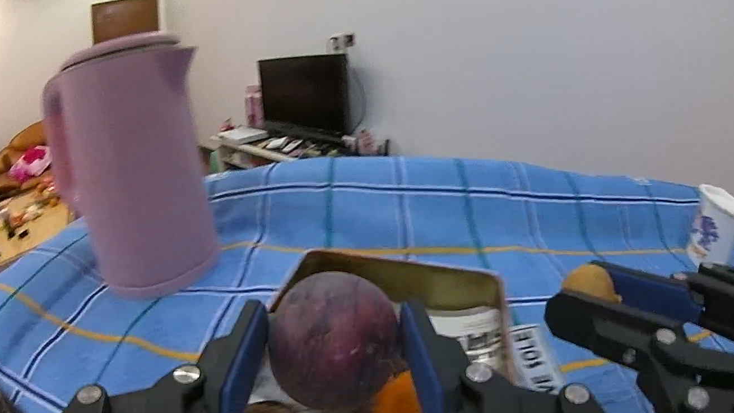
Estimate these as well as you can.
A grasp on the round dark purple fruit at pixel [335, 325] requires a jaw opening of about 4.4 cm.
